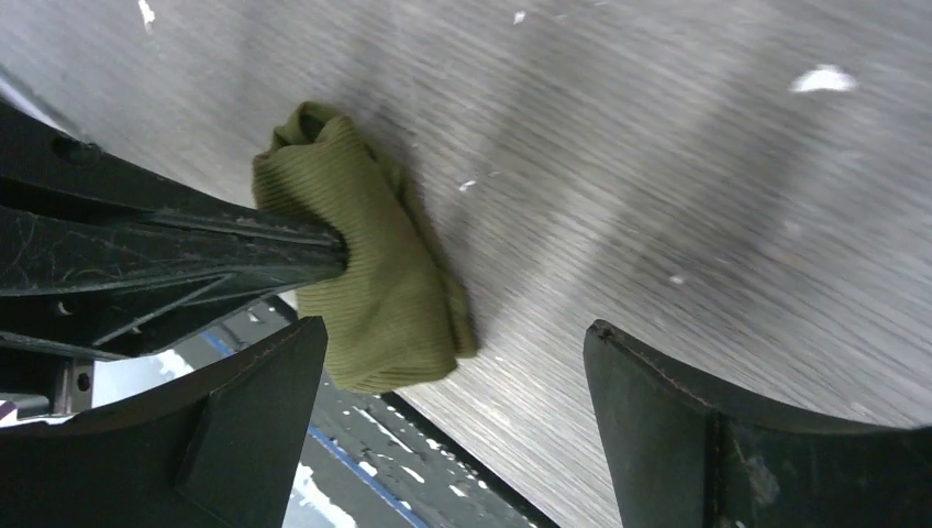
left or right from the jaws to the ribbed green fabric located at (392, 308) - Left
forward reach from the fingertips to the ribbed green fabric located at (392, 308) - 20 mm
